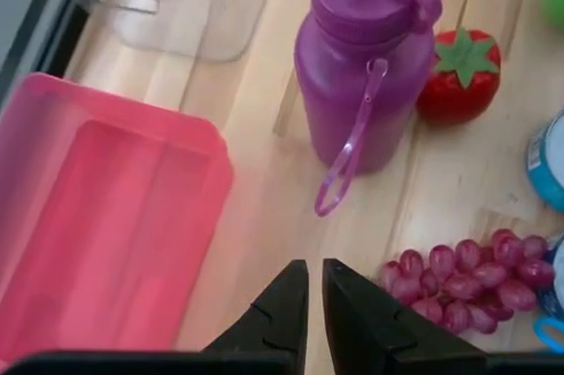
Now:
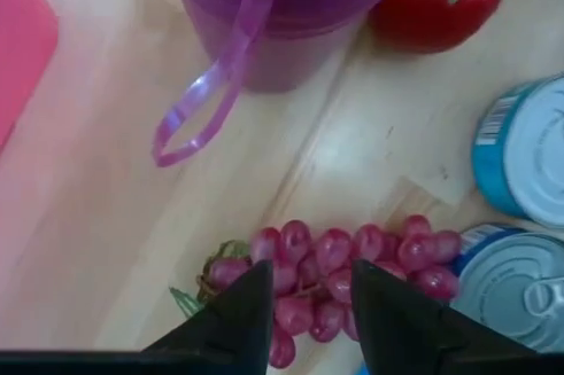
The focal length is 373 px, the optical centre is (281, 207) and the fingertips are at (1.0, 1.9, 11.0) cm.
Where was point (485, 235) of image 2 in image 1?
out of view
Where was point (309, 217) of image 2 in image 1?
[419, 247]
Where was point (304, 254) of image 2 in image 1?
[422, 270]
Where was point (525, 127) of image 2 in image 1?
[558, 146]
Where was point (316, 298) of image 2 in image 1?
[442, 304]
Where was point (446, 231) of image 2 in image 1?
[531, 236]
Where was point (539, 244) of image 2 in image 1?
out of view
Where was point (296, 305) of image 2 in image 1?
[427, 308]
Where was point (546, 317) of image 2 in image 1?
out of view
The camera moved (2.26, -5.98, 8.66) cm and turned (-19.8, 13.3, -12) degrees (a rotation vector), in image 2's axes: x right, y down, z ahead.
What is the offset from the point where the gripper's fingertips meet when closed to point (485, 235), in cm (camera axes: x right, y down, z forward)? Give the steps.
Match in image 1: out of view, so can't triangulate
Depth ~ 20.7 cm
Right of the camera = (x - centre x) * depth / focal length = (485 - 281) * 20.7 / 373 = 11.3 cm
Down from the camera = (y - centre y) * depth / focal length = (235 - 207) * 20.7 / 373 = 1.6 cm
Offset = (right, down, depth) - fingertips = (11.3, 1.6, 20.7) - (1.0, 1.9, 11.0) = (10.3, -0.3, 9.7) cm
Between the fingers? no
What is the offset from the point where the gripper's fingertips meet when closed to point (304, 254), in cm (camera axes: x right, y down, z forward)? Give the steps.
Match in image 1: (422, 270)
Lens distortion: small
Corrected for the turn = (422, 270) rotated by (19.8, -13.3, 12) degrees = (327, 158)
Disparity in y = 158 - 254 = -96 px
Pixels from centre = 158 - 207 = -49 px
Depth = (focal length * move down - pixels from centre * move ahead) / disparity = (373 * (-5.98) - (-49) * 8.66) / (-96) = (-2230.54 - (-424.34)) / (-96) = -1806.2 / (-96) = 18.8 cm
Right of the camera = (x - centre x) * depth / focal length = (304 - 281) * 18.8 / 373 = 1.2 cm
Down from the camera = (y - centre y) * depth / focal length = (254 - 207) * 18.8 / 373 = 2.4 cm
Offset = (right, down, depth) - fingertips = (1.2, 2.4, 18.8) - (1.0, 1.9, 11.0) = (0.2, 0.5, 7.8) cm
Between the fingers? no
